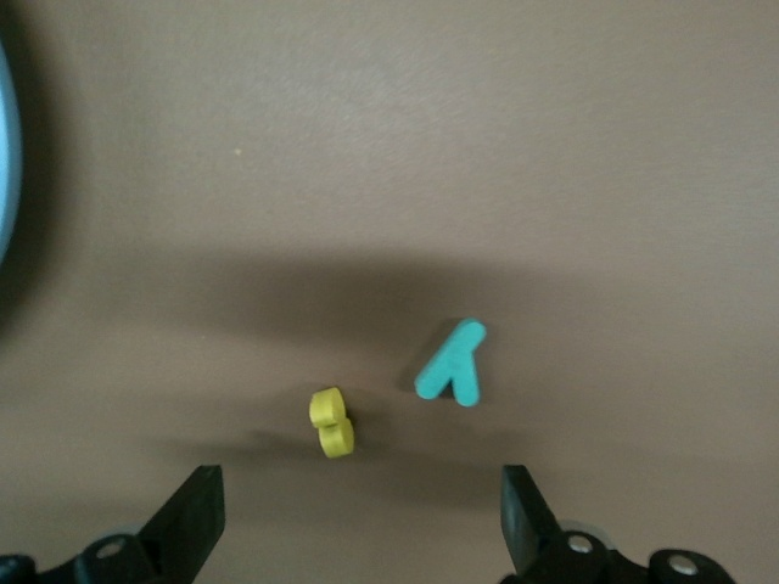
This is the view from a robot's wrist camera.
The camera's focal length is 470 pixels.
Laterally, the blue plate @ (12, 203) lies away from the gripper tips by 10.2 centimeters left.
